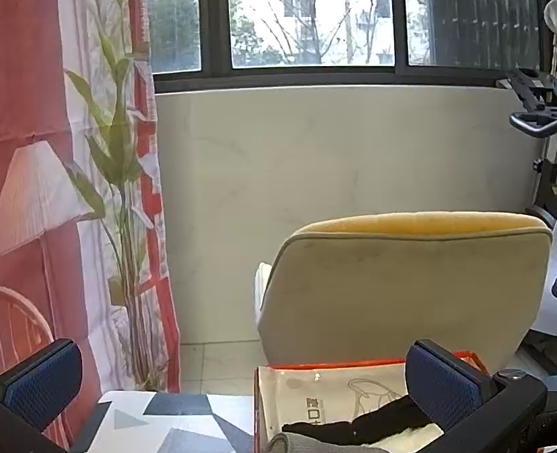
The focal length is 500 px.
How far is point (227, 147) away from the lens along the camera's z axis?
1.867 metres

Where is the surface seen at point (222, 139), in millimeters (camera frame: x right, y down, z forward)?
(-207, -326, 1858)

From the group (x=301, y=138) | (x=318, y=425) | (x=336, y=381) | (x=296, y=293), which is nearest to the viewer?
(x=318, y=425)

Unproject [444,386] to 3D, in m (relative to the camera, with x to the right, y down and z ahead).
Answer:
(0.042, 0.040, 0.118)

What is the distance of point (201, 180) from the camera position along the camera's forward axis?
1887 mm

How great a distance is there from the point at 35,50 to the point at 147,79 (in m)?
0.444

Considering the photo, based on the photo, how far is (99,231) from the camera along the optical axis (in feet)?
2.625

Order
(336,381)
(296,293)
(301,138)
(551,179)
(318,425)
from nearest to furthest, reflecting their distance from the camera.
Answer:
(318,425)
(336,381)
(296,293)
(551,179)
(301,138)

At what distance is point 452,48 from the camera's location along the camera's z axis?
1.992m

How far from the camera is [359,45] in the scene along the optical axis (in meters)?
1.943

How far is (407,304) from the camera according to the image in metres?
0.697

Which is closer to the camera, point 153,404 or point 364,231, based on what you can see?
point 364,231

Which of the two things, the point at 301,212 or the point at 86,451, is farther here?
the point at 301,212

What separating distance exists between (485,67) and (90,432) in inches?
81.16

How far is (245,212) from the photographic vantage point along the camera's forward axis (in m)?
1.934

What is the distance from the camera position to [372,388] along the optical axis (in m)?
0.636

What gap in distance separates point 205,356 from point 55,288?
1385mm

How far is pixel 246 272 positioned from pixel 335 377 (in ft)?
4.472

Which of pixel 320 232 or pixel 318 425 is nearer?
pixel 318 425

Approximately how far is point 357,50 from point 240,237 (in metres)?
0.892

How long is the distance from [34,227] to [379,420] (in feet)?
1.626

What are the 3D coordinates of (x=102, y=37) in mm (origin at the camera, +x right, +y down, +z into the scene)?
(-300, -327, 787)

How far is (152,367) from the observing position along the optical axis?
1.016 meters
